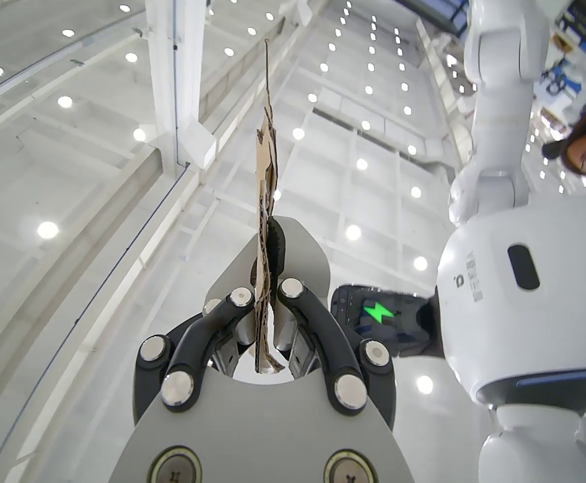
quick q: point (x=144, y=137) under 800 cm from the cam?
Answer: Yes.
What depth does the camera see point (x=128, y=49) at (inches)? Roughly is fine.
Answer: Close to 142 in.
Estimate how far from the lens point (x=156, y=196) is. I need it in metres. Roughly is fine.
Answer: It's about 3.29 m away.
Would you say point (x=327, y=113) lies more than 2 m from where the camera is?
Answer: Yes.
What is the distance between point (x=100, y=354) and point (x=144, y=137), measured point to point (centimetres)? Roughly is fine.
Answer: Somewhere around 306 cm.
